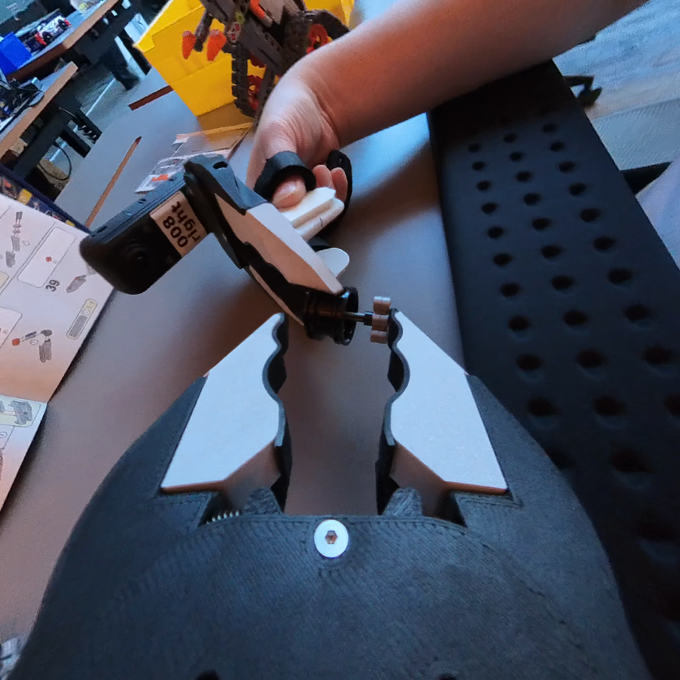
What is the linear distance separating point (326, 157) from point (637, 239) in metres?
0.20

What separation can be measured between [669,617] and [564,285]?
131 mm

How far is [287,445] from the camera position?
78 mm

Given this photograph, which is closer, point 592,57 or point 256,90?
point 256,90

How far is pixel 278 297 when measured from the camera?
19.0 cm

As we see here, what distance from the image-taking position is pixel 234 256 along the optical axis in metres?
0.22

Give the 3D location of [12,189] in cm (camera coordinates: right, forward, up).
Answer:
(-34.1, 29.8, 15.7)

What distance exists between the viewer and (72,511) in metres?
0.21

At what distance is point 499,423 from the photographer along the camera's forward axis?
7.6cm

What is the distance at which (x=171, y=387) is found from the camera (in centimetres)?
23.5

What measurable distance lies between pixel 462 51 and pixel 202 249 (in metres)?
0.28

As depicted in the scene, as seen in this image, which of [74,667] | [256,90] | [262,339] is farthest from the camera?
[256,90]

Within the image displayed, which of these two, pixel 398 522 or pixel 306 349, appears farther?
pixel 306 349

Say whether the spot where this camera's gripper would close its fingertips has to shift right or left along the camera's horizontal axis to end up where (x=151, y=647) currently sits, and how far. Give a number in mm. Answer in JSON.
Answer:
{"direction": "left", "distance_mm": 25}

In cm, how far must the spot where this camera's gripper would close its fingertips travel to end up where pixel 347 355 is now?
4.9

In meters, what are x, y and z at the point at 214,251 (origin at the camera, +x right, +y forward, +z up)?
(-0.132, 0.300, 0.093)

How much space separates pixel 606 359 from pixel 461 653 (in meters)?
0.14

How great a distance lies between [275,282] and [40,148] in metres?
2.14

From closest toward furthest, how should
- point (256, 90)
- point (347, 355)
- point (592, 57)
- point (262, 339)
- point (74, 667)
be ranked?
1. point (74, 667)
2. point (262, 339)
3. point (347, 355)
4. point (256, 90)
5. point (592, 57)

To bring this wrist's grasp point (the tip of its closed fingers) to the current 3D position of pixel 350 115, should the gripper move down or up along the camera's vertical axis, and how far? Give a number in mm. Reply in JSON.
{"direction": "up", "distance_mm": 159}

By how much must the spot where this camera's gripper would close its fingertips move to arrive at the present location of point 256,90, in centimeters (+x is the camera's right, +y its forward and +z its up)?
(-10.7, 21.7, 30.9)

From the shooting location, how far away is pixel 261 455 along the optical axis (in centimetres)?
6.9

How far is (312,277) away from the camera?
14.0cm

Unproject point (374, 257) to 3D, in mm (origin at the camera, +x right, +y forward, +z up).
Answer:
(27, 224, 65)

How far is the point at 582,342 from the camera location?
13.3 cm

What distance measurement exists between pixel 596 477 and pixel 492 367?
0.184 feet
